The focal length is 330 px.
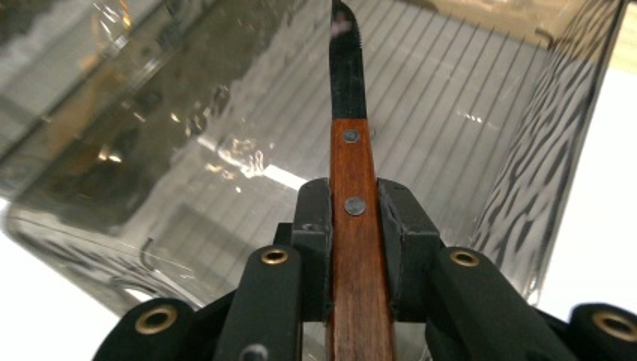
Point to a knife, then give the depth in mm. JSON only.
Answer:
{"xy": [353, 226], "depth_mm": 85}

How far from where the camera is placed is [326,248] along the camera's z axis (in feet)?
0.242

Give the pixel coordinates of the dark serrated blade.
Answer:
(344, 68)

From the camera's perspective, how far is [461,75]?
8.14 inches

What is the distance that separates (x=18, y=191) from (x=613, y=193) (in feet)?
0.895

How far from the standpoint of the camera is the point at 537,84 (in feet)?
0.659

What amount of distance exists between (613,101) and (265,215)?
0.210m

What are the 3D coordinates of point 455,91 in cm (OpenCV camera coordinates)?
(8.6, -5.6, 20.3)

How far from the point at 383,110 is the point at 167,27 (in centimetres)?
12.4

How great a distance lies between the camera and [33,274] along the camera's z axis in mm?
175

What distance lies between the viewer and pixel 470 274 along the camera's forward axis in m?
0.063

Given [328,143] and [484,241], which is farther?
[328,143]

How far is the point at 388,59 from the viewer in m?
0.215

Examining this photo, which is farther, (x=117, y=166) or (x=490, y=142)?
(x=490, y=142)

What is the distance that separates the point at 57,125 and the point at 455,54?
0.220 m

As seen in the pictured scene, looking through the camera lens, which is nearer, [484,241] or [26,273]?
[484,241]

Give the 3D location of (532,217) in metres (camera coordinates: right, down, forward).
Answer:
(0.073, 0.013, 0.110)

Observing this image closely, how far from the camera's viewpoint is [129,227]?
18.1cm

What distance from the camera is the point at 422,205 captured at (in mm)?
175
